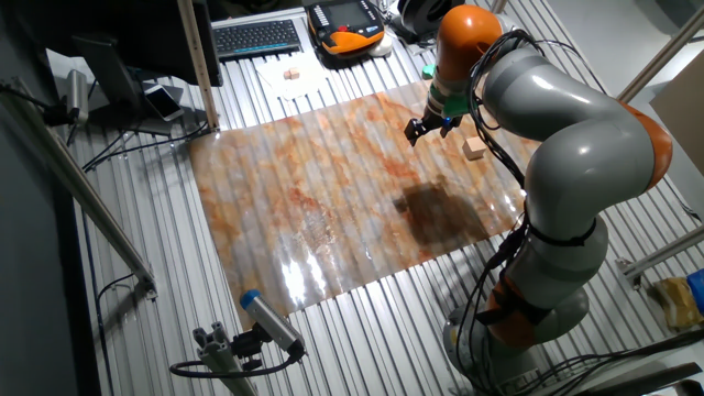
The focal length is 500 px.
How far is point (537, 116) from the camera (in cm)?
83.0
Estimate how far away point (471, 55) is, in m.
0.97
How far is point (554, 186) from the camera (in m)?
0.72
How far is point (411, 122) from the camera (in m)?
1.25
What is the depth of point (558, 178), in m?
0.71
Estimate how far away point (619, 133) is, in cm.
71.5
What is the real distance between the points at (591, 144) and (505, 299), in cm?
36.4
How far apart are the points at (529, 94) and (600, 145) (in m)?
0.17
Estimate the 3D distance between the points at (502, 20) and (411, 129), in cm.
34.4
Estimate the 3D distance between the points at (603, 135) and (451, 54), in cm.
37.7
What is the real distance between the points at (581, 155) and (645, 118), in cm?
14.3
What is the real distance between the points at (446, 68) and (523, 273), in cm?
44.3
